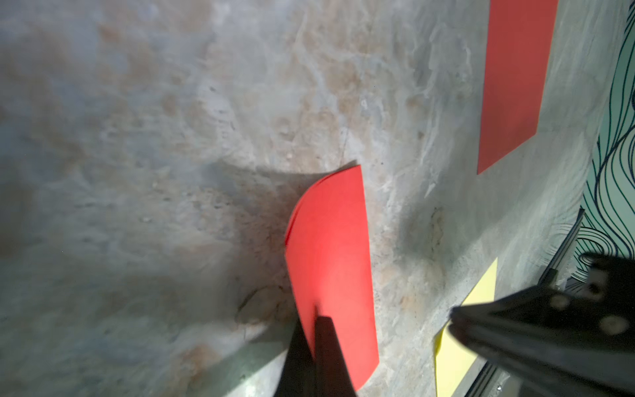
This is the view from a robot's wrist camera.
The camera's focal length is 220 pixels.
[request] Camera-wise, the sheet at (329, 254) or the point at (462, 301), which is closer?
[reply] sheet at (329, 254)
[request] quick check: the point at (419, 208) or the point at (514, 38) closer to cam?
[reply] point at (419, 208)
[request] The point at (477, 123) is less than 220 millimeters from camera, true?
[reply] yes
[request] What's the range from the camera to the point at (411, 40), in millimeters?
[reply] 101
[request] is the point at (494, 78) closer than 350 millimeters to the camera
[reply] yes
